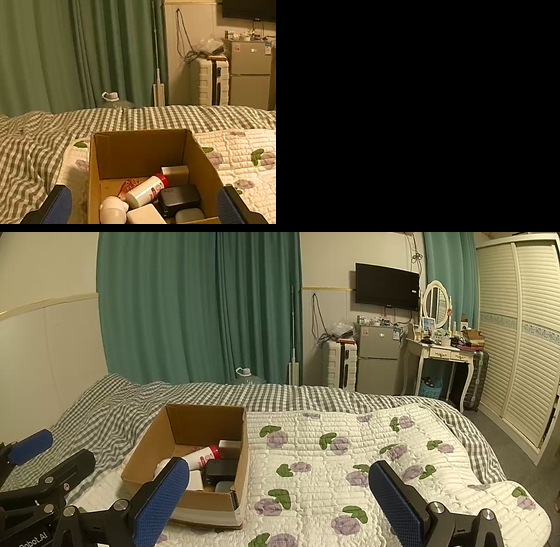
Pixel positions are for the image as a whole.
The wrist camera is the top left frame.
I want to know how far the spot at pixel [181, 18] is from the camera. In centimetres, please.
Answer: Close to 208.8 centimetres.
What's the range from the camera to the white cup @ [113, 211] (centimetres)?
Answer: About 33.2 centimetres.
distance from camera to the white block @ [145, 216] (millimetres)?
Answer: Roughly 338 millimetres.
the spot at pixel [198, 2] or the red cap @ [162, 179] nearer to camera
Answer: Going with the red cap @ [162, 179].
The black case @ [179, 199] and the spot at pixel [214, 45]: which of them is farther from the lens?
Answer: The more distant is the spot at pixel [214, 45].
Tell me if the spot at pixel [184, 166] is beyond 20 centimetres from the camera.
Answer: yes
